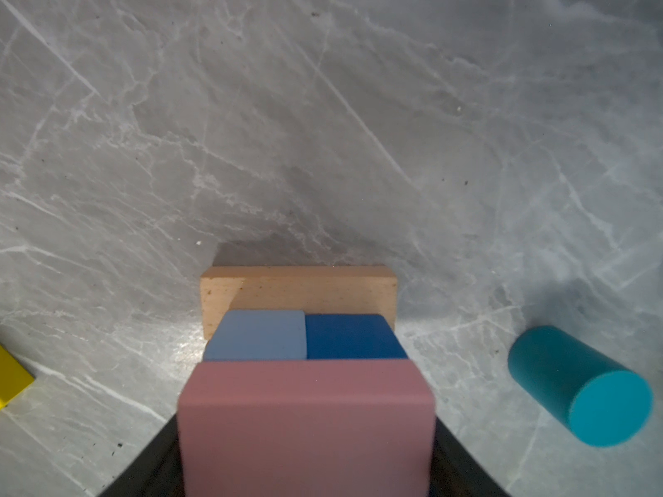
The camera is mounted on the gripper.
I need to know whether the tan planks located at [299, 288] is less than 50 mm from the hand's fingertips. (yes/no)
Yes.

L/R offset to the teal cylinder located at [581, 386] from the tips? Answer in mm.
99 mm to the right, more or less.

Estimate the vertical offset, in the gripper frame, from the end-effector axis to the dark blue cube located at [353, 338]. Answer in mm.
You'd move 20 mm up.

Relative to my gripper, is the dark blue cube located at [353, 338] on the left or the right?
Easy: right.

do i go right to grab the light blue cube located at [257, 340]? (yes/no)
No.

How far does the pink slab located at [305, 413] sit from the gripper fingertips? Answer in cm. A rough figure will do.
3 cm from the fingertips.

